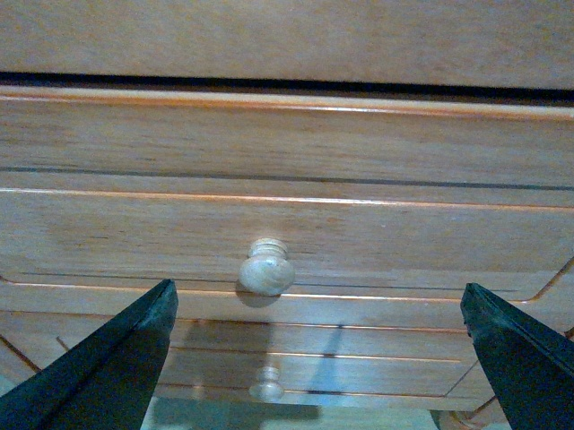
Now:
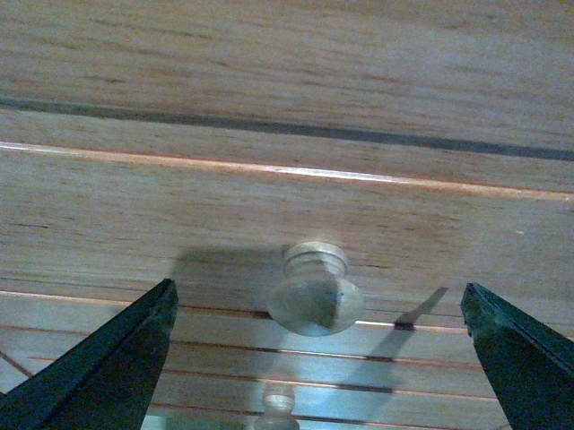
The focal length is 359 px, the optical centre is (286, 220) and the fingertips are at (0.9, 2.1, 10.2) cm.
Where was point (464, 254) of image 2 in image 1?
[357, 242]
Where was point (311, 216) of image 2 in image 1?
[260, 222]
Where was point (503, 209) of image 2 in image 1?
[367, 212]
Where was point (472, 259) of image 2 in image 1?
[362, 244]
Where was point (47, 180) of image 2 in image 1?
[111, 210]
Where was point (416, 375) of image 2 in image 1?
[363, 340]
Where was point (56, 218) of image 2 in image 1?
[113, 231]
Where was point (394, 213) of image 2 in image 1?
[306, 218]
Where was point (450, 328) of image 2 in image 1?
[371, 297]
